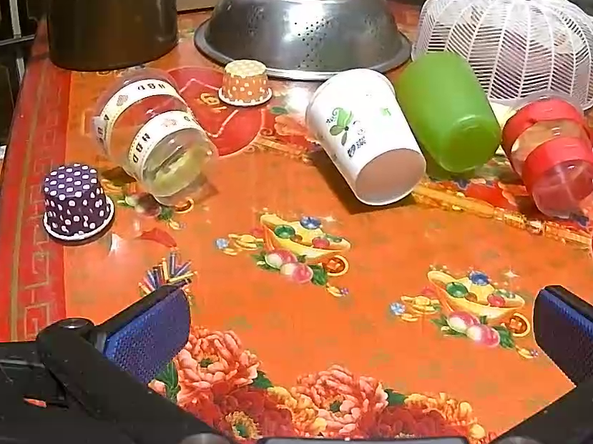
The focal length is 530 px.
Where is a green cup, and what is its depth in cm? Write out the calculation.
Pixel: (441, 99)
Opposite edges: (420, 55), (476, 167)
Span in the image = sqrt((476 - 420)^2 + (167 - 55)^2) = 125 px
Physical span: about 9.6 cm
Depth = focal length * physical span / span in the image = 530 * 9.6 / 125 = 40.7 cm
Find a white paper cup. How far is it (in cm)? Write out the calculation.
Pixel: (354, 115)
Opposite edges: (330, 79), (410, 192)
Span in the image = sqrt((410 - 330)^2 + (192 - 79)^2) = 138 px
Physical span: about 9.3 cm
Depth = focal length * physical span / span in the image = 530 * 9.3 / 138 = 35.7 cm
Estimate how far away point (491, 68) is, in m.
0.48
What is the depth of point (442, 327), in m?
0.27
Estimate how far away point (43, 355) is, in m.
0.08
